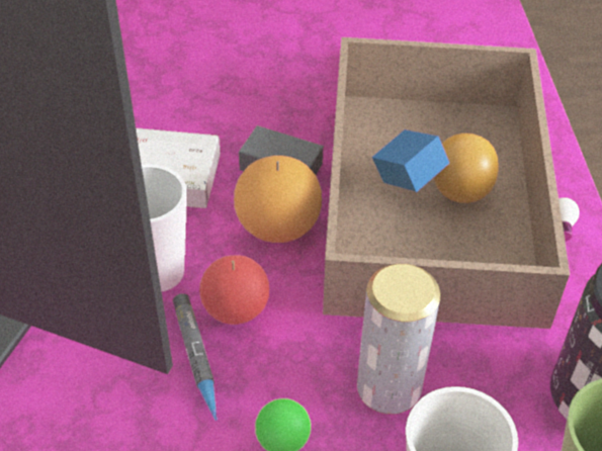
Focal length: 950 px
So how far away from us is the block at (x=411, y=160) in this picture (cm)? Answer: 85.4 cm.
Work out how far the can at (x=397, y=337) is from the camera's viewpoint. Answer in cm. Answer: 68.5 cm.
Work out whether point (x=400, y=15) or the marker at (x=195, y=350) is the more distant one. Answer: Point (x=400, y=15).
